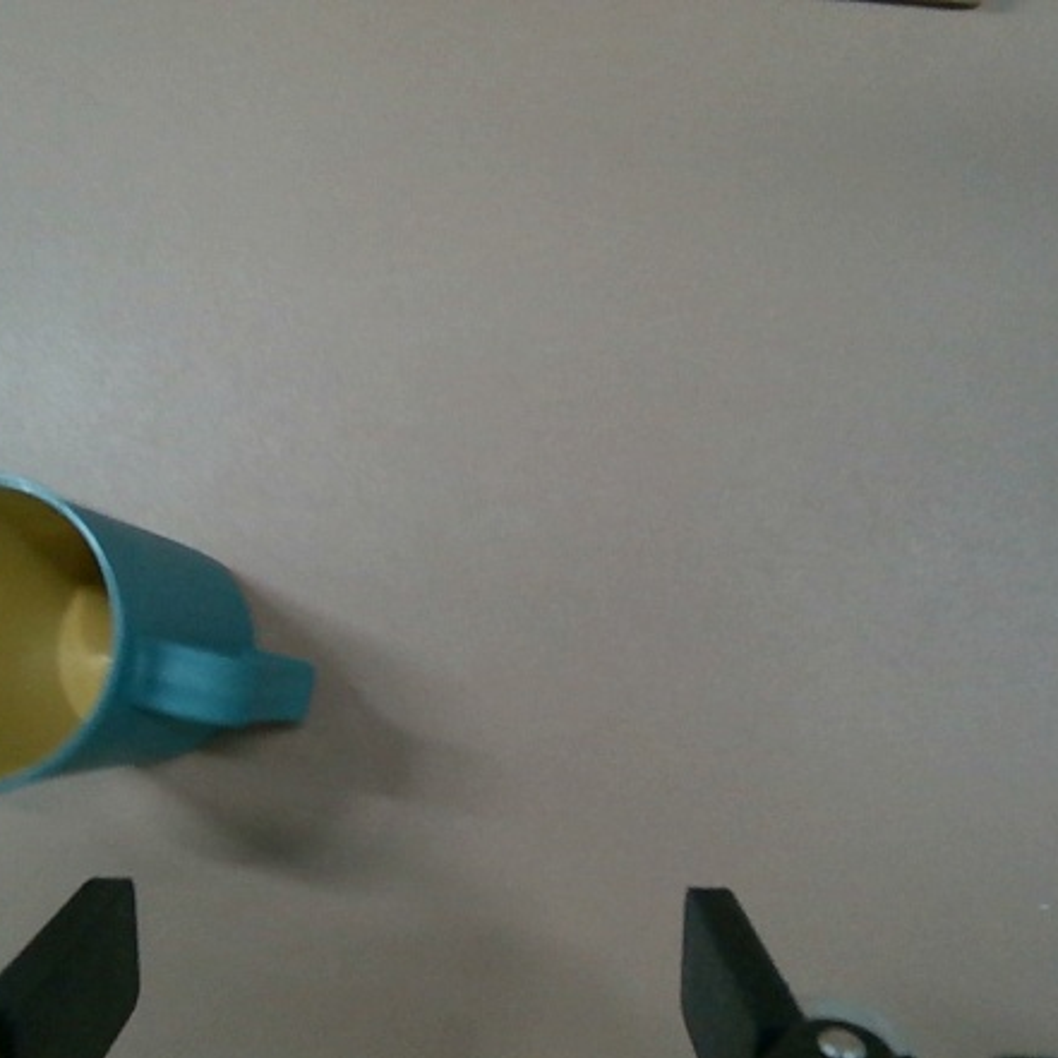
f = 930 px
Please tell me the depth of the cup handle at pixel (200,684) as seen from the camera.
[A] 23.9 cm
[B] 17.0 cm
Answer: [A]
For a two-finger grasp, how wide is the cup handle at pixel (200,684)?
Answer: 1.9 cm.
